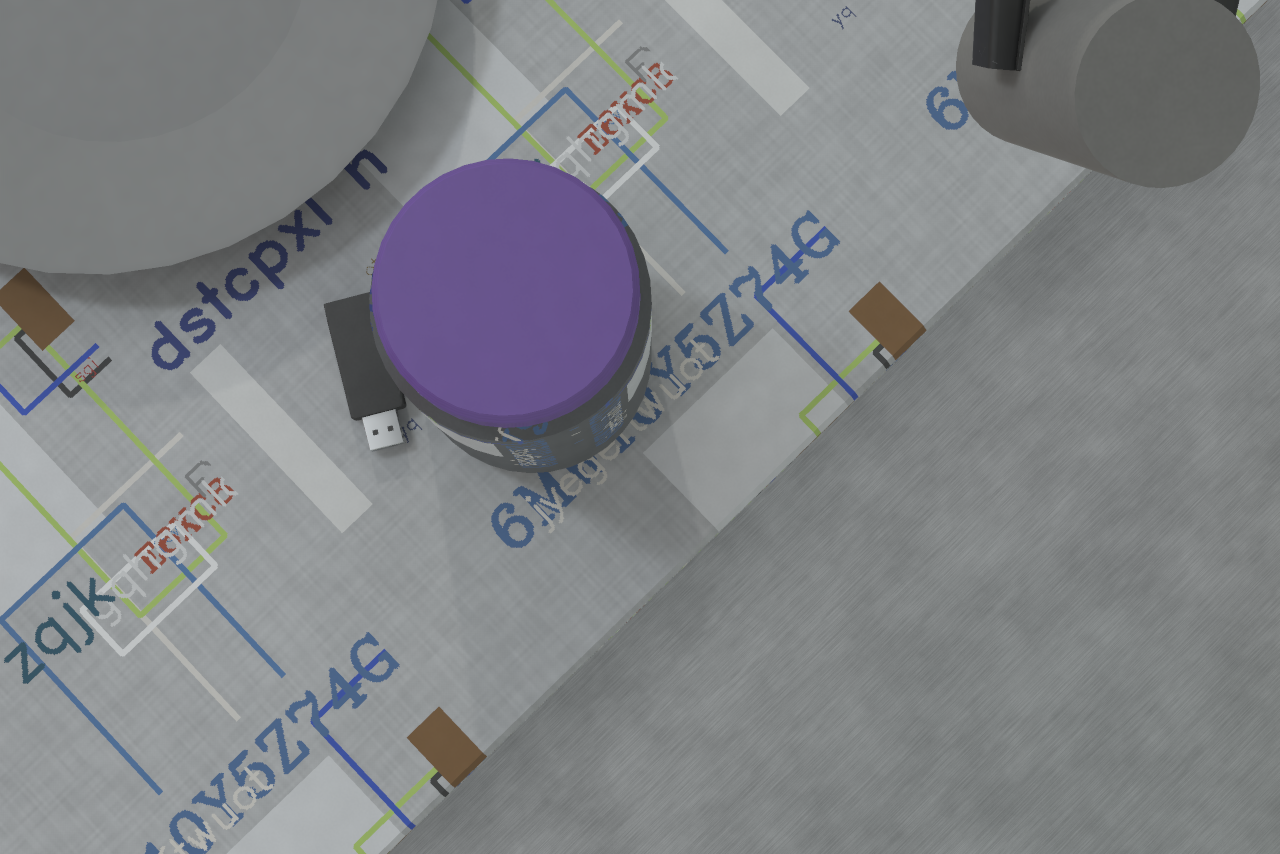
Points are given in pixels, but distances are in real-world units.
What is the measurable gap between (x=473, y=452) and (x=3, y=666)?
0.597 ft

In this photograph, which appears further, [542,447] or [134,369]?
[134,369]

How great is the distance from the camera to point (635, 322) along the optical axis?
536mm

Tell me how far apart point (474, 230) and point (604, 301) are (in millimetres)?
41

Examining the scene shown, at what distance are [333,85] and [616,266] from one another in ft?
0.59

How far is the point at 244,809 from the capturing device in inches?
25.74

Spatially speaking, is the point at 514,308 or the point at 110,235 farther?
the point at 110,235

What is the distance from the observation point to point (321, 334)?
2.201ft

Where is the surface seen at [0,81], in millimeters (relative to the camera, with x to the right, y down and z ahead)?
(-224, -121, 677)

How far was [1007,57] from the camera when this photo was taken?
33.2 cm

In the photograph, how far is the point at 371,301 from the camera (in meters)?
0.56

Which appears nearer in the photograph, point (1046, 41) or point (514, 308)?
point (1046, 41)

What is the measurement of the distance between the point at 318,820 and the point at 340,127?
0.771 feet

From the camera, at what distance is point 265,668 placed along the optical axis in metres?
0.66

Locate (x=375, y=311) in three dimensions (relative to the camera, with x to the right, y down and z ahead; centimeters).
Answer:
(-7.3, -3.2, 53.6)

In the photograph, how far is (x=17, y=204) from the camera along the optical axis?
26.02 inches

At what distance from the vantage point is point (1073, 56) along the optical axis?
31.1 centimetres
